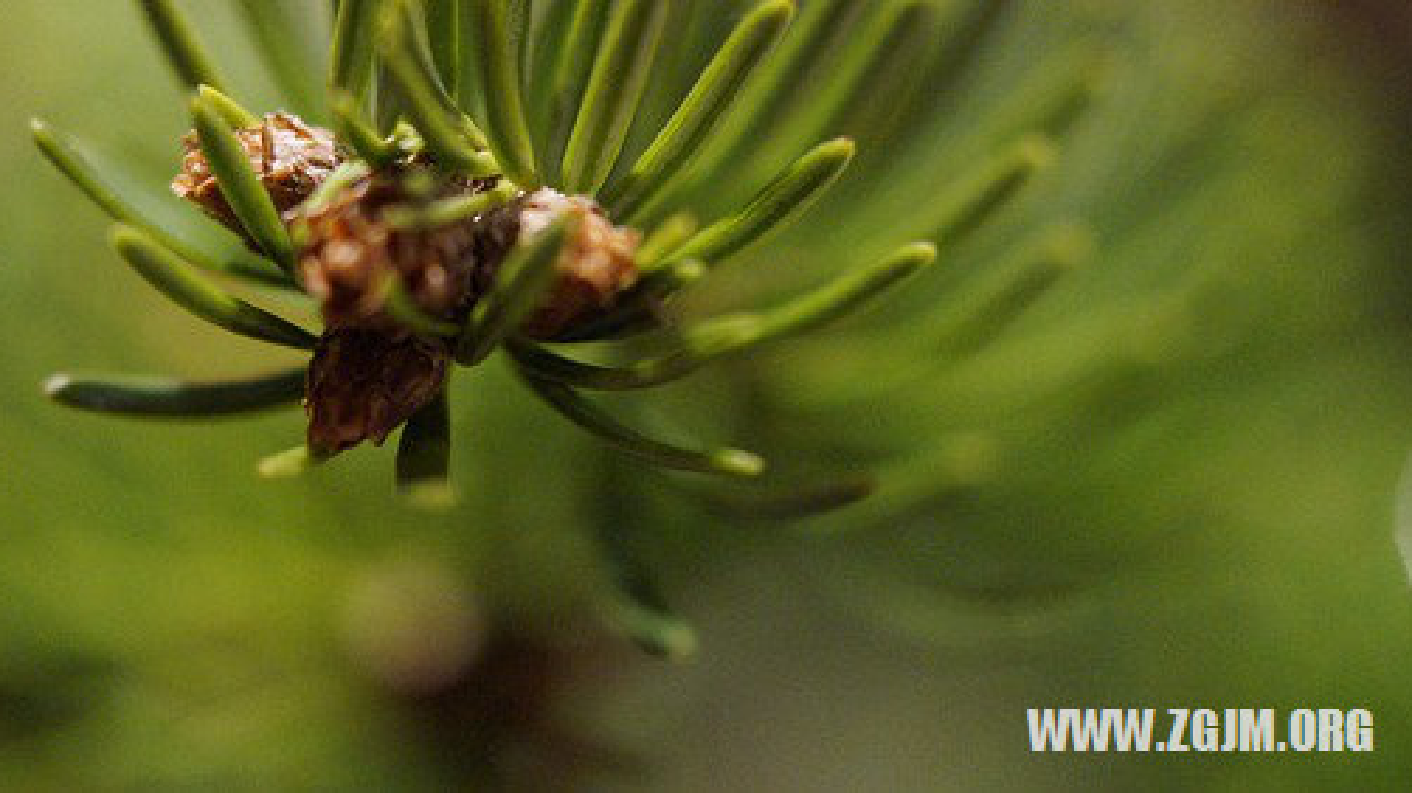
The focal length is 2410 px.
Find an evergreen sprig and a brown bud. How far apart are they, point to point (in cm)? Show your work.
Evergreen sprig: pixel (575, 133), depth ≈ 9.4 cm
Brown bud: pixel (389, 257), depth ≈ 8.8 cm
Offset in the image plane ≈ 0.8 cm
Depth offset = 9.4 - 8.8 = 0.6 cm
Total distance = √(offset in the image plane² + depth offset²) = √(0.8² + 0.6²) = 1.0 cm
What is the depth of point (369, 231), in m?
0.088
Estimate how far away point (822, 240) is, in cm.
12.3
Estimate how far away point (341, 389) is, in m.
0.090
